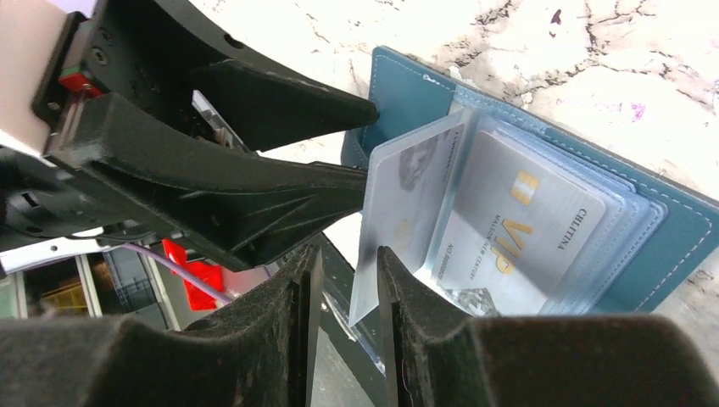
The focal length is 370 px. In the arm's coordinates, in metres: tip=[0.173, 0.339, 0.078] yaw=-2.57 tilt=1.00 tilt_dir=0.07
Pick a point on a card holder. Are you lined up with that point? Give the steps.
Card holder: pixel (415, 95)
Going straight down, the gripper lands at: (409, 227)
Gap right in the image ≈ -0.026 m
Gap up in the image ≈ 0.051 m
Image right, in the arm's axes = (cos(yaw), sin(yaw)) = (cos(-2.57), sin(-2.57)) = (-0.841, -0.541)
Image up, in the arm's axes = (-sin(yaw), cos(yaw)) = (0.541, -0.841)
Move = gap right × image right + gap up × image up = -0.026 × (-0.841, -0.541) + 0.051 × (0.541, -0.841) = (0.049, -0.029) m
Goal = tip + move = (0.173, 0.339) + (0.049, -0.029) = (0.222, 0.310) m
Length of the move = √(0.049² + (-0.029)²) = 0.057 m
Lined up (within 0.02 m)? 0.057 ≥ 0.02, so no
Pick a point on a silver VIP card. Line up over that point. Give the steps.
Silver VIP card: pixel (527, 209)
Going straight down, the gripper lands at: (409, 227)
Gap right in the image ≈ 0.043 m
Gap up in the image ≈ 0.021 m
Image right, in the arm's axes = (cos(yaw), sin(yaw)) = (cos(-2.57), sin(-2.57)) = (-0.841, -0.541)
Image up, in the arm's axes = (-sin(yaw), cos(yaw)) = (0.541, -0.841)
Move = gap right × image right + gap up × image up = 0.043 × (-0.841, -0.541) + 0.021 × (0.541, -0.841) = (-0.025, -0.041) m
Goal = tip + move = (0.173, 0.339) + (-0.025, -0.041) = (0.148, 0.298) m
Length of the move = √((-0.025)² + (-0.041)²) = 0.048 m
Lined up before moving (within 0.02 m)? 0.048 ≥ 0.02, so no
